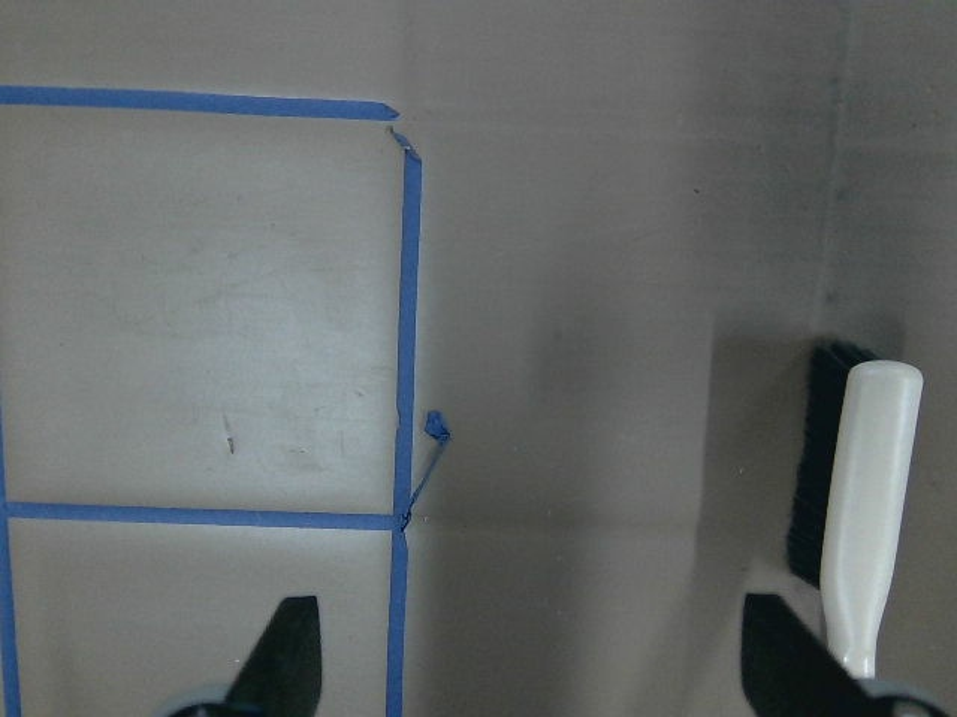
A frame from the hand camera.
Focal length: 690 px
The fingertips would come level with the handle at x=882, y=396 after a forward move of 19.7 cm.
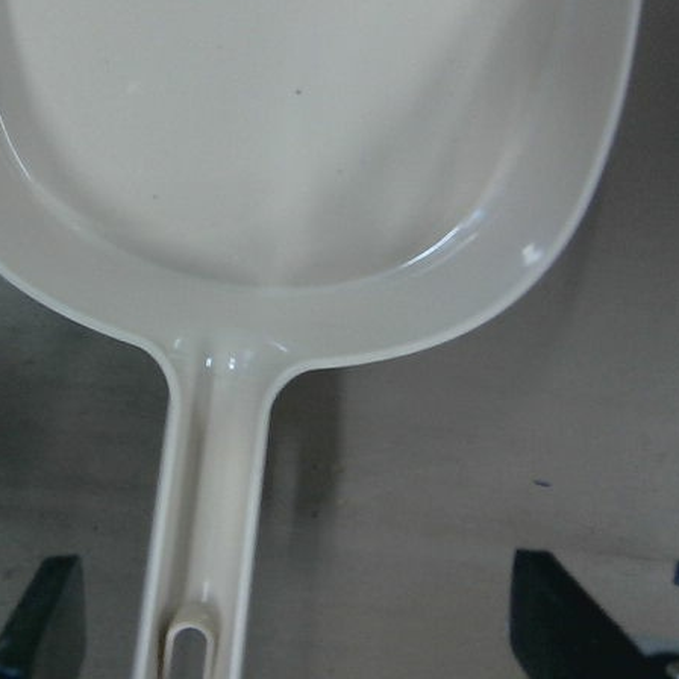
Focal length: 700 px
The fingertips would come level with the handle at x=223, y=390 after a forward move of 5.7 cm.
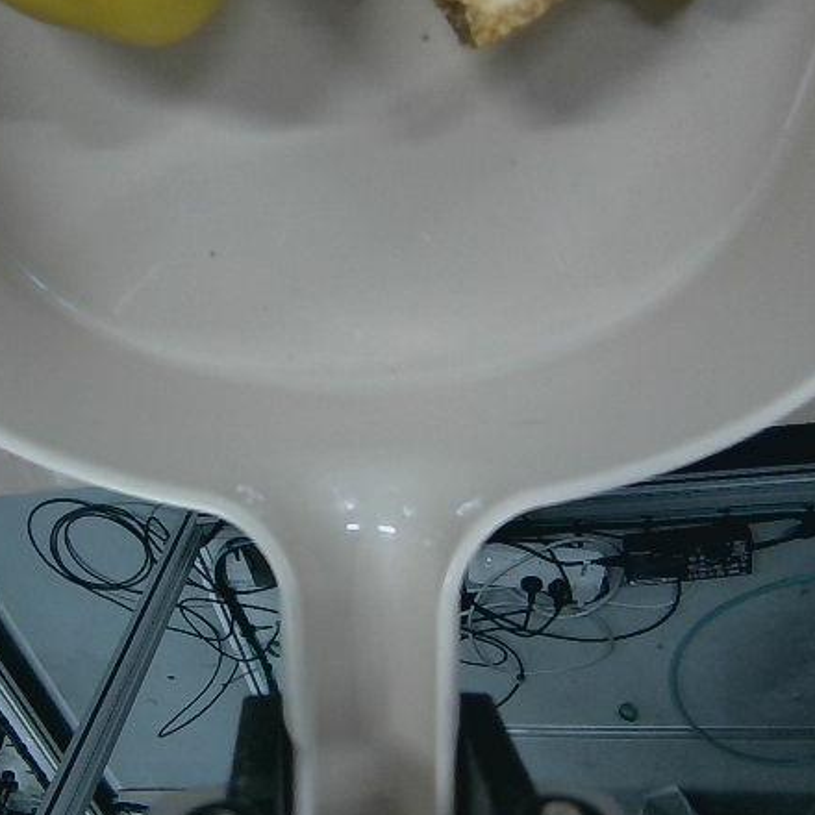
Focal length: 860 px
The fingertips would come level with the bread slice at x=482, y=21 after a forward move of 1.9 cm.
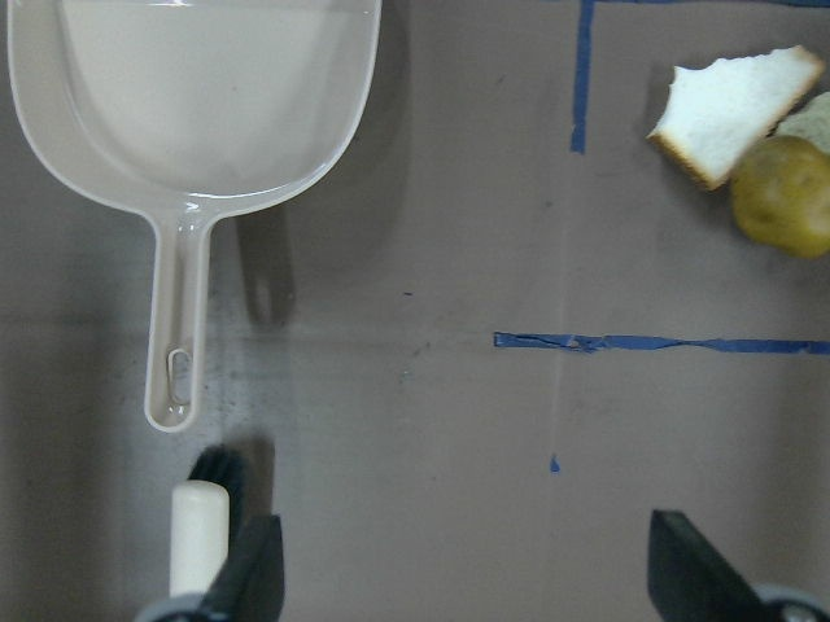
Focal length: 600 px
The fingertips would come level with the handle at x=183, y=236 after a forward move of 21.6 cm.
